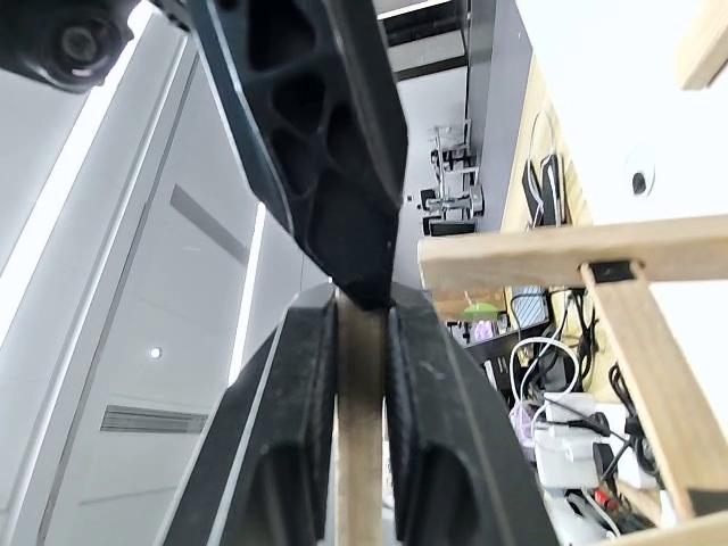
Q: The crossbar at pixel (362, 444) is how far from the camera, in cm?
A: 8.4
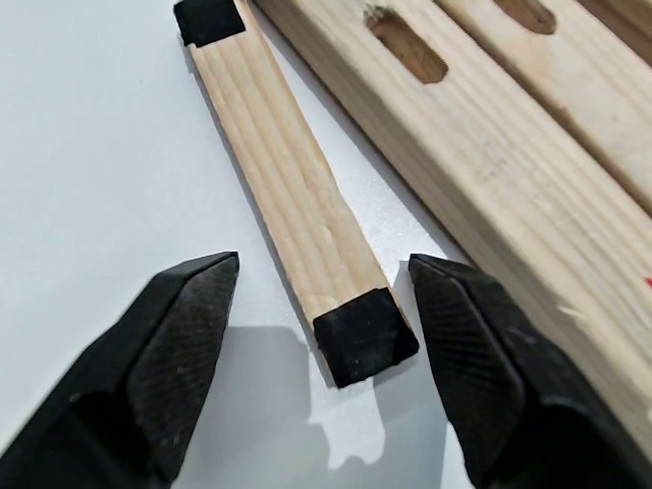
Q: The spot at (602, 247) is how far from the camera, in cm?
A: 8.7
